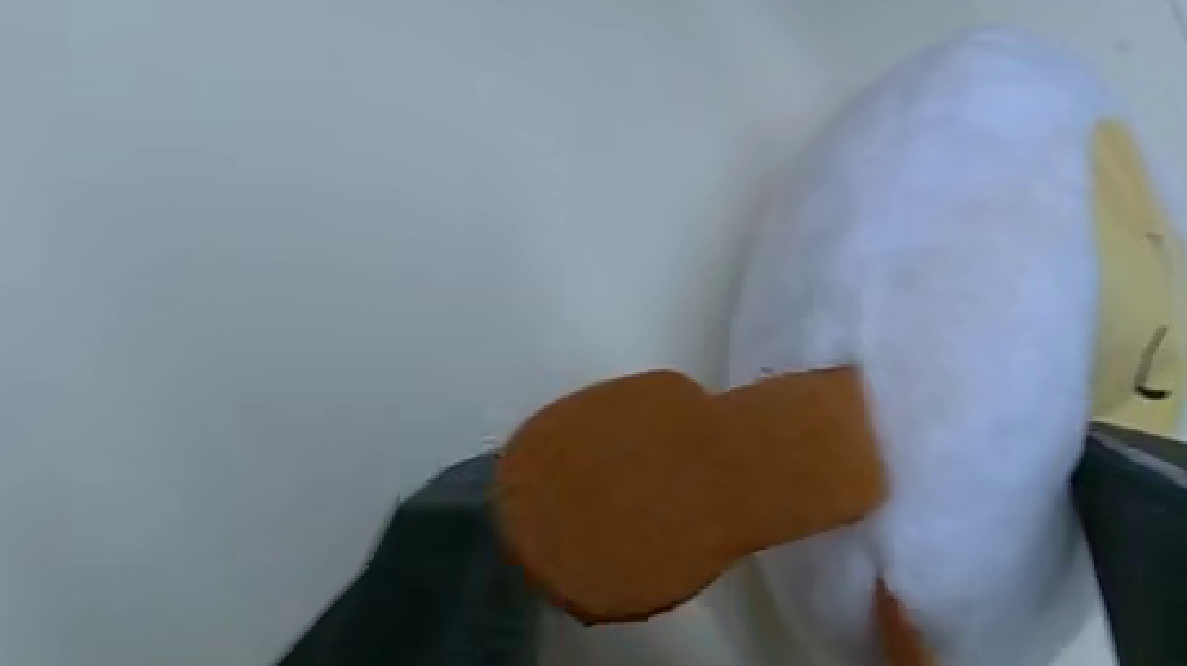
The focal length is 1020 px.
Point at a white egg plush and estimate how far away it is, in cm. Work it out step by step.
Location: (927, 243)
Opposite edges: (732, 349), (1092, 371)
Size in the image = √((1092 - 732)² + (371 - 349)²) = 361 px
True size ≈ 3.5 cm
Distance = focal length × true size / size in the image = 1020 × 3.5 / 361 = 9.9 cm
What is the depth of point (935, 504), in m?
0.086
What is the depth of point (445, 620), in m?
0.066
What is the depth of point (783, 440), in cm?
8.0
